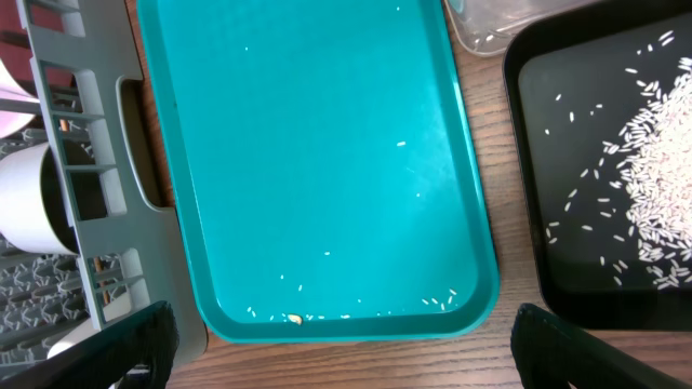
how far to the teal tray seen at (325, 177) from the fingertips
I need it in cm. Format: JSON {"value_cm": 22.3}
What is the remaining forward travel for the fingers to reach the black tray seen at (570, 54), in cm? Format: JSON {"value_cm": 17.8}
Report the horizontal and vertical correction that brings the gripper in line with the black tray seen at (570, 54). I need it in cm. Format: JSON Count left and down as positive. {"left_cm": -15.0, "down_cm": -5.9}
